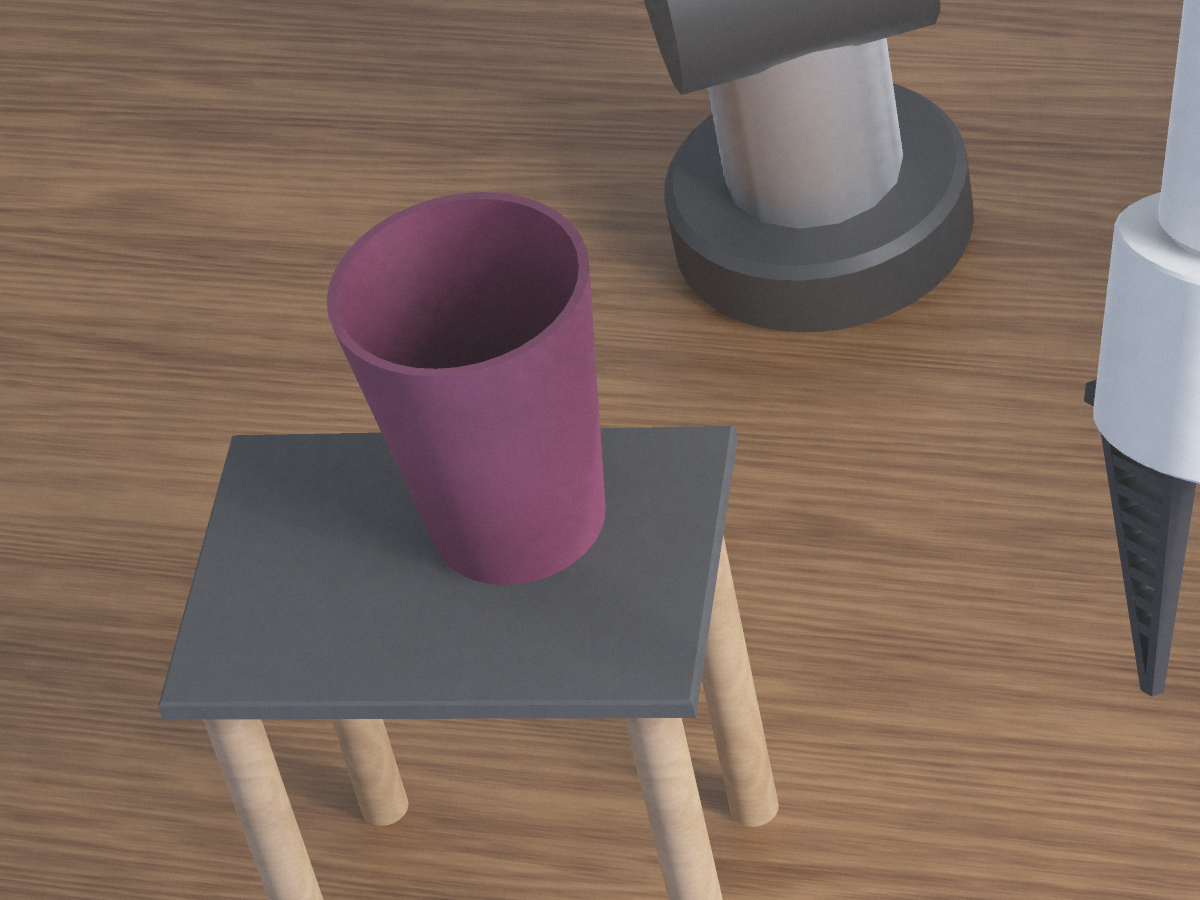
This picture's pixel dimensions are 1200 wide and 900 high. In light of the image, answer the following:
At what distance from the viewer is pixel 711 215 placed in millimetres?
1481

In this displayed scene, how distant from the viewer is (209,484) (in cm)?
147.4

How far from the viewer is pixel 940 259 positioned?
1474mm

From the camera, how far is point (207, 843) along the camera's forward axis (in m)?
1.348

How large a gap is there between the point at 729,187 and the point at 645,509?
32.8cm

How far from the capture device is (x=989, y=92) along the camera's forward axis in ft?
5.114

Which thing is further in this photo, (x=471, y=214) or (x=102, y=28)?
(x=102, y=28)

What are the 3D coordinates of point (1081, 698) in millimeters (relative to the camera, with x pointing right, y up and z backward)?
(165, -85, -1330)

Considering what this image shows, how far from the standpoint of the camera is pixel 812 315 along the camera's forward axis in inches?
57.73

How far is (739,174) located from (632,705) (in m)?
0.384

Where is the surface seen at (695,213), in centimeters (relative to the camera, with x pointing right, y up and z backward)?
(3.7, 9.1, -148.4)

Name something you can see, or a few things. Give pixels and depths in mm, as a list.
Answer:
- cup [495, 420]: 1107 mm

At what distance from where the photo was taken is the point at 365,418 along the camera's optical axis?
148.5 centimetres

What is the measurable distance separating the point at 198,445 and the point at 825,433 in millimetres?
243

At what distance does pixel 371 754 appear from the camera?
51.77 inches

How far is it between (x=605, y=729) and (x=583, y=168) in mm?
299

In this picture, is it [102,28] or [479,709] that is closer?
[479,709]

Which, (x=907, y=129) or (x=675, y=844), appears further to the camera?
(x=907, y=129)
